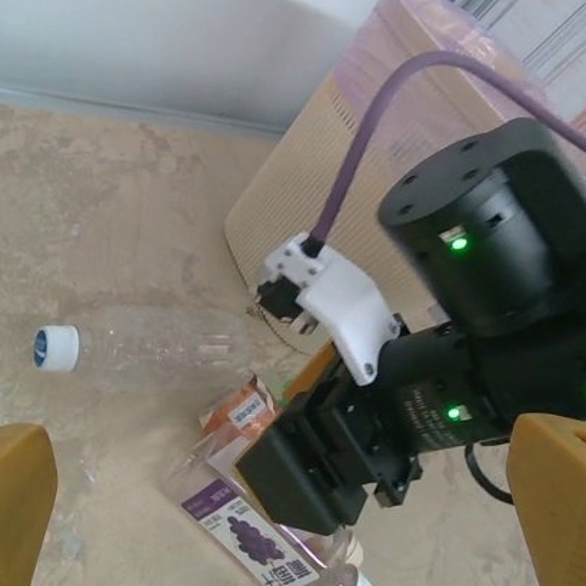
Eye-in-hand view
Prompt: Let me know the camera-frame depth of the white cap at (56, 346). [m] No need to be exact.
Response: The depth is 0.37m.

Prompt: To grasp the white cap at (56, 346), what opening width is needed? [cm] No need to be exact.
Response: About 3cm, judging by the image.

